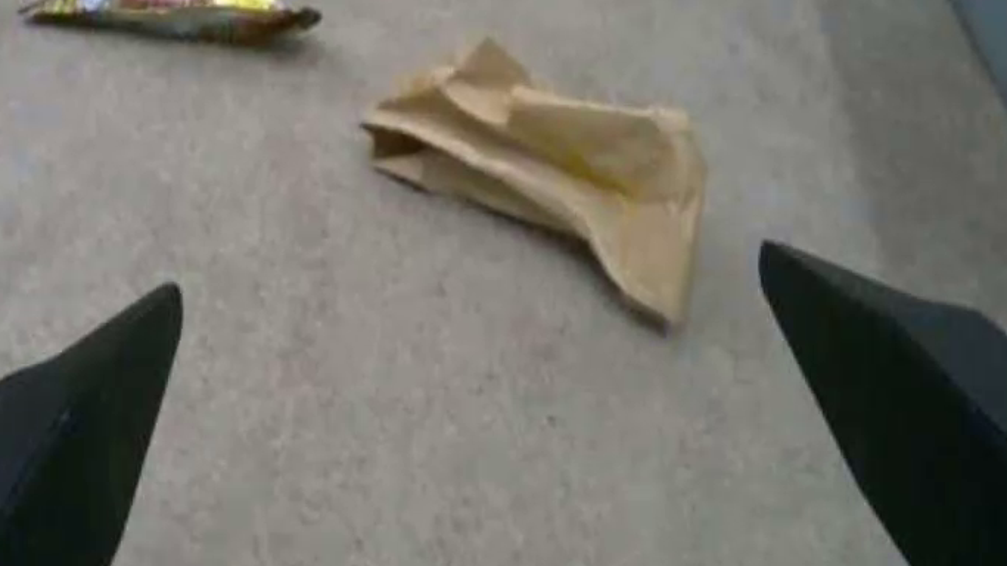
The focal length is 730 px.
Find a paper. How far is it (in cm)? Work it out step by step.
Position in the image: (609, 176)
Opposite edges: (414, 78), (698, 231)
Apparent size = √((698 - 414)² + (231 - 78)²) = 323 px
Actual size ≈ 15.8 cm
Depth = focal length · actual size / apparent size = 730 · 15.8 / 323 = 35.7 cm
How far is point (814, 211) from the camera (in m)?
0.435
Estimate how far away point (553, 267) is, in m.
0.379
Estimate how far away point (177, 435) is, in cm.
29.0
